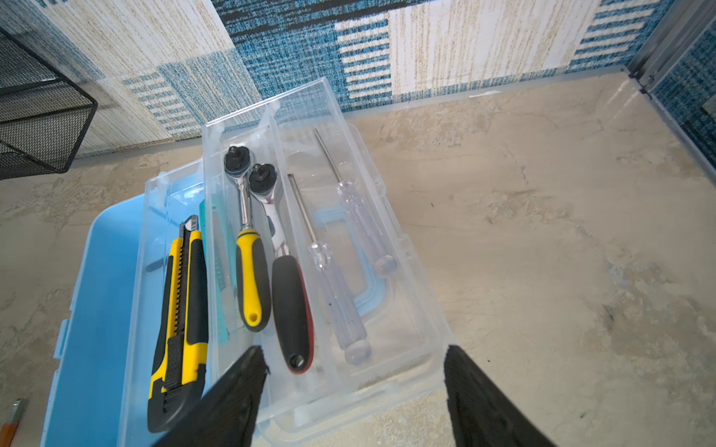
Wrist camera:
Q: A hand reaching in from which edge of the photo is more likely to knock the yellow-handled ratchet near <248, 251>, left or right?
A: Left.
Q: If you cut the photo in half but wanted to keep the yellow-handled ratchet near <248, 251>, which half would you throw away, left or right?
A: Right.
